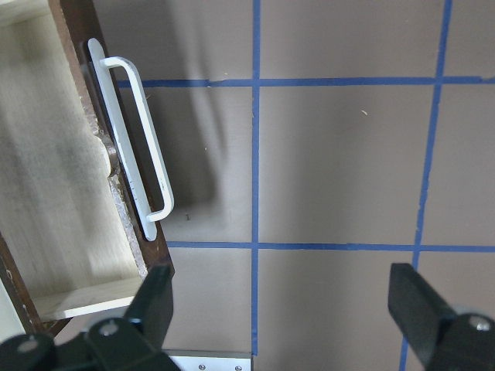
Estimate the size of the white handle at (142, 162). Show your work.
Physical size ≈ 16.1 cm
Edge pixels: (112, 57), (159, 219)
Apparent size = √((159 - 112)² + (219 - 57)²) = 169 px
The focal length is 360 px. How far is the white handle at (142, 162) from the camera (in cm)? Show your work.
Depth = focal length · physical size / apparent size = 360 · 16.1 / 169 = 34.3 cm
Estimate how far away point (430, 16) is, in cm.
44.8
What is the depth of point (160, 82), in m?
0.49
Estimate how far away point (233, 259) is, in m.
0.55
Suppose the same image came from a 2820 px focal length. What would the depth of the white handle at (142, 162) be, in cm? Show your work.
Depth = focal length · physical size / apparent size = 2820 · 16.1 / 169 = 268.7 cm
